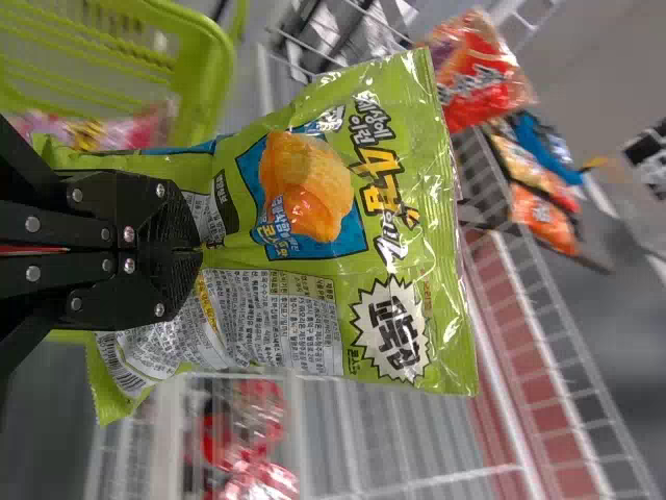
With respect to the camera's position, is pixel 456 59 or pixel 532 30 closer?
pixel 456 59

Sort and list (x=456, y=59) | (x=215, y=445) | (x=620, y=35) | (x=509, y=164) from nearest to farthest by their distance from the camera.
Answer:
(x=456, y=59)
(x=215, y=445)
(x=509, y=164)
(x=620, y=35)

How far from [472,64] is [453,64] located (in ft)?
0.08

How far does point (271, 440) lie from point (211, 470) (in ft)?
0.44

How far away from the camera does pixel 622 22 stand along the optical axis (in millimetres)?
1553

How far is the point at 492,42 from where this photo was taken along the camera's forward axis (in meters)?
0.50

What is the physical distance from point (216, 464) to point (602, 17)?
1.93 meters

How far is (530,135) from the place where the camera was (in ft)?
5.14

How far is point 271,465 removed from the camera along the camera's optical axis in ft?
1.96

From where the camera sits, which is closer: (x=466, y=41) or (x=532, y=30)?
(x=466, y=41)

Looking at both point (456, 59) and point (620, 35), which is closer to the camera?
point (456, 59)

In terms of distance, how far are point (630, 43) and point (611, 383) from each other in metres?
2.05

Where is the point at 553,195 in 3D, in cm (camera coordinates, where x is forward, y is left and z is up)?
(142.1, -75.0, 18.3)

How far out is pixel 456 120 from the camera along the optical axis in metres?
0.50

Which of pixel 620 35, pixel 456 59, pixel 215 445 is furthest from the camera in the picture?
pixel 620 35

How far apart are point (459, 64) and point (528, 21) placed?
5.121 feet

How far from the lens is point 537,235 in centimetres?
117.2

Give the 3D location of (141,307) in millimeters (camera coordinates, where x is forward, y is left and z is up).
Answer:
(134, 65, -20)

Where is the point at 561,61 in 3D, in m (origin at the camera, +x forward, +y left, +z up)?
(1.688, -0.929, 0.773)

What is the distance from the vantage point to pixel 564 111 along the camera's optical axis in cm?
189.0

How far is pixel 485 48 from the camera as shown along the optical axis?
1.620 ft

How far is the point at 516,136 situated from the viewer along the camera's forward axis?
1.52 m
